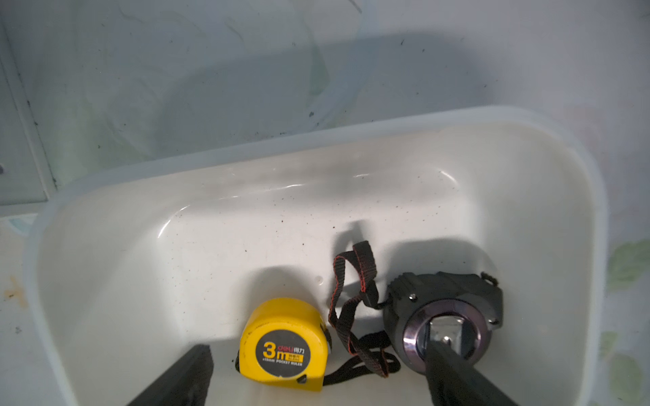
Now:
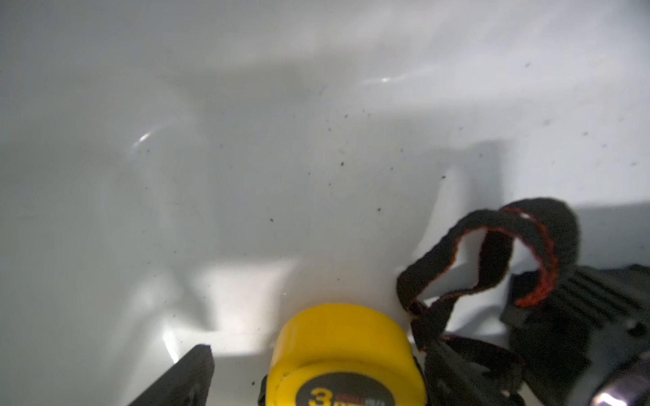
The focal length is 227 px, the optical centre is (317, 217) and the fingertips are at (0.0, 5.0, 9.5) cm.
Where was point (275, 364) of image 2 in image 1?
[245, 331]
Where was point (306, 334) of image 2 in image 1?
[262, 310]
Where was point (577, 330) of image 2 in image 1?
[393, 301]
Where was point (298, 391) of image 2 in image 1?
[257, 344]
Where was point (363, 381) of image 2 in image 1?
[292, 336]
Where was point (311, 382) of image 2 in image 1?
[263, 337]
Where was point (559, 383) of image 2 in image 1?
[391, 332]
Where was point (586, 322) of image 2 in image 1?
[395, 296]
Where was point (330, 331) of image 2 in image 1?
[275, 310]
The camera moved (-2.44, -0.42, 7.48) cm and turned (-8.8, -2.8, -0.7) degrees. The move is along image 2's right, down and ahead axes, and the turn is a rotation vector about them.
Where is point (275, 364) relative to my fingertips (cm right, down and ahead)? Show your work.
Match in image 1: (245, 331)
Lens distortion: small
With the camera's turn undone = (245, 331) rotated by (8.8, 2.8, 0.7) degrees = (260, 288)
Parallax in y = 288 - 364 = -76 px
Pixels from centre = 288 - 217 = 71 px
Depth = (focal length * move down - pixels from centre * move ahead) / parallax = (227 * (-0.42) - 71 * 7.48) / (-76) = (-95.34 - 531.08) / (-76) = -626.42 / (-76) = 8.2 cm
Right of the camera ≈ -1.5 cm
Down from the camera ≈ 5.0 cm
From the fingertips = (right, down, depth) - fingertips = (-1.5, 5.0, 8.2) - (0.0, 5.0, 9.5) = (-1.5, 0.0, -1.3) cm
Is that point where the fingertips would close? yes
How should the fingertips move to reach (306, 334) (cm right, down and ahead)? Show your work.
Match in image 1: (262, 310)
Lens distortion: small
With the camera's turn undone = (262, 310) rotated by (8.8, 2.8, 0.7) degrees = (275, 270)
Parallax in y = 270 - 334 = -64 px
Pixels from centre = 270 - 217 = 53 px
Depth = (focal length * move down - pixels from centre * move ahead) / parallax = (227 * (-0.42) - 53 * 7.48) / (-64) = (-95.34 - 396.44) / (-64) = -491.78 / (-64) = 7.7 cm
Right of the camera ≈ -0.4 cm
Down from the camera ≈ 3.7 cm
From the fingertips = (right, down, depth) - fingertips = (-0.4, 3.7, 7.7) - (0.0, 5.0, 9.5) = (-0.4, -1.3, -1.8) cm
Is that point where the fingertips would close? no
